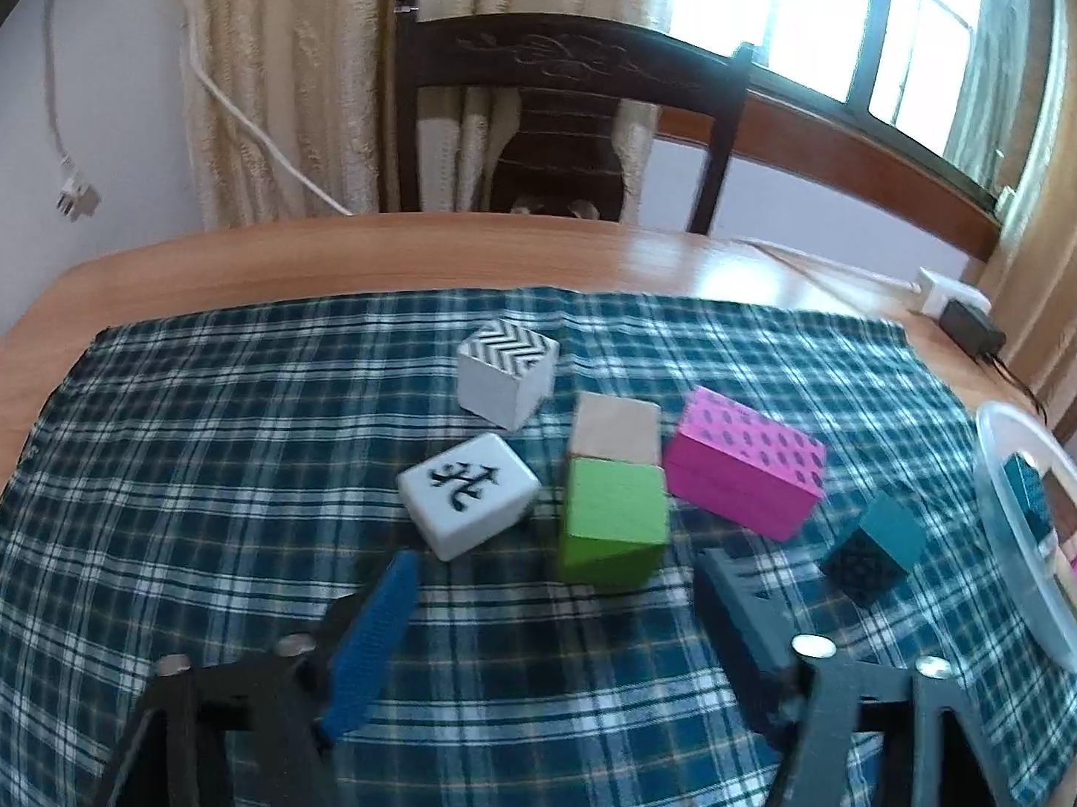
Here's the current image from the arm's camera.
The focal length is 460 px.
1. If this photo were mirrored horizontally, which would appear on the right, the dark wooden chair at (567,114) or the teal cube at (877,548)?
the dark wooden chair
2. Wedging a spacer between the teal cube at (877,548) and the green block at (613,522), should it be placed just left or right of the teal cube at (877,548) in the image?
left
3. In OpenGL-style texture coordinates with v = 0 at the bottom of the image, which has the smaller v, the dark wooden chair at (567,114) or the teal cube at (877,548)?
the teal cube
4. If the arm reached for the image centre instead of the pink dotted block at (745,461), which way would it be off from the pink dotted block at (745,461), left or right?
left
